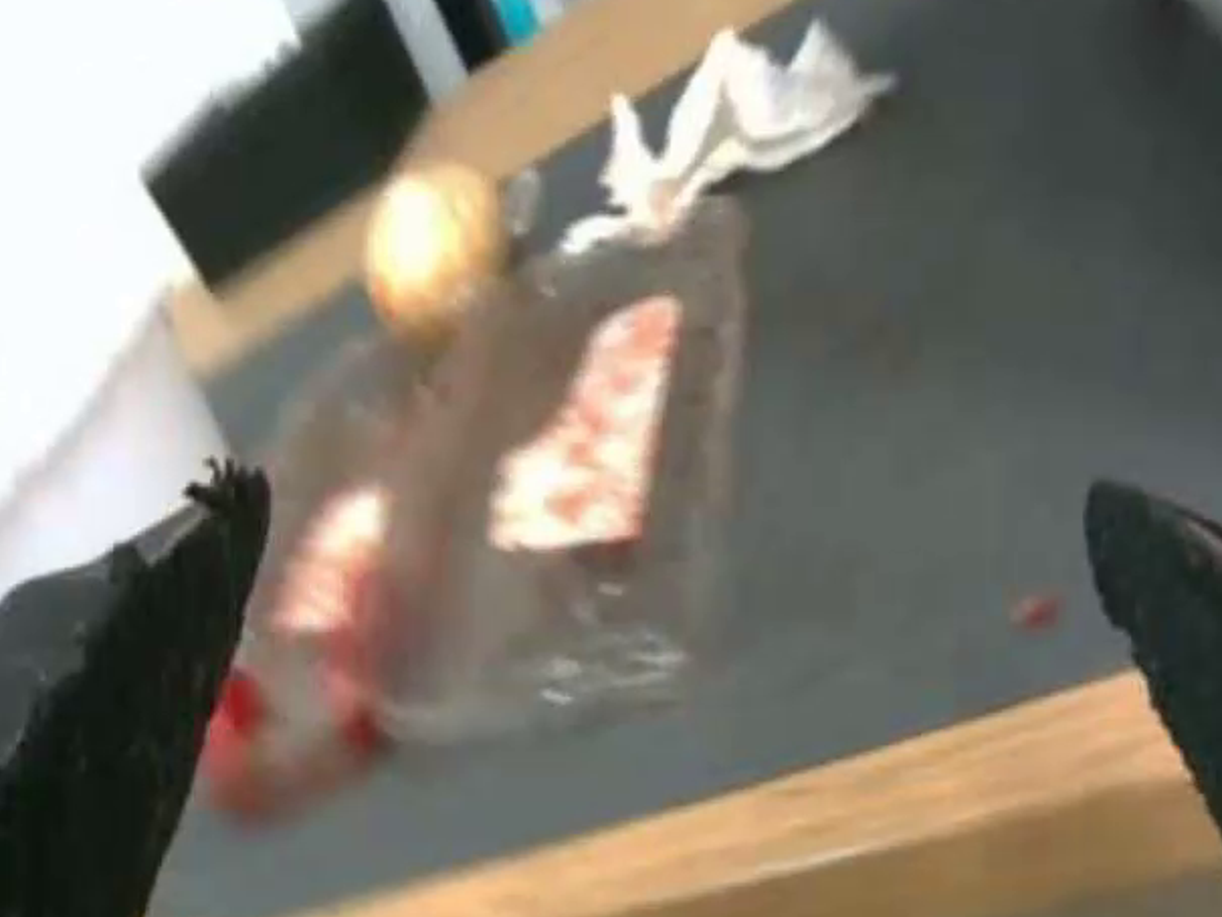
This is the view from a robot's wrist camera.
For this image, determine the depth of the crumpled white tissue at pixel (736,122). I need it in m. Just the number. 0.423
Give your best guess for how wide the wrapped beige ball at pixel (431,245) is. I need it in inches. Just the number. 2.9
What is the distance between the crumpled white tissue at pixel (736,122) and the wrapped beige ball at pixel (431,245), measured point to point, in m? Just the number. 0.153
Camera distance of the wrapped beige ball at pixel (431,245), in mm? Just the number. 476
